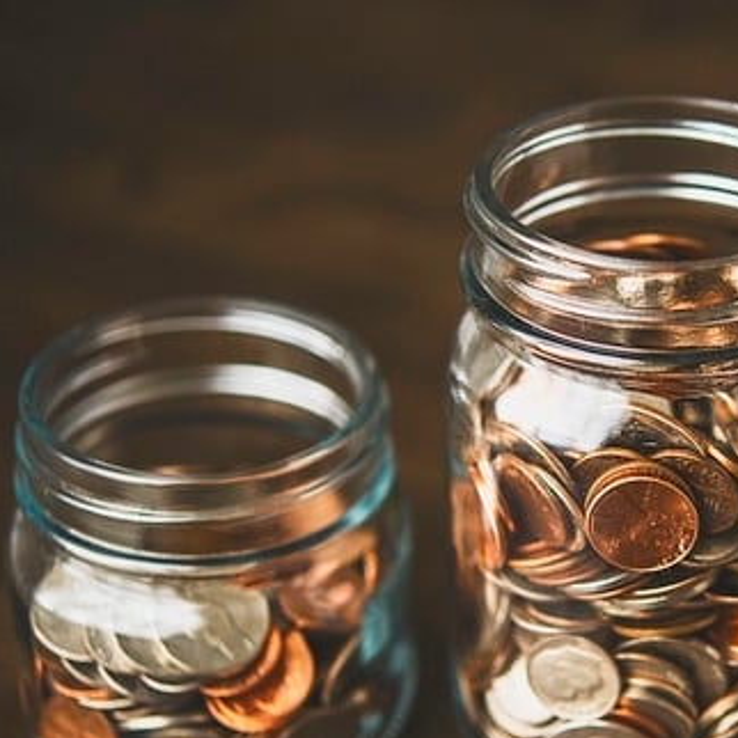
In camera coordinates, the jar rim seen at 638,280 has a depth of 21 inches.
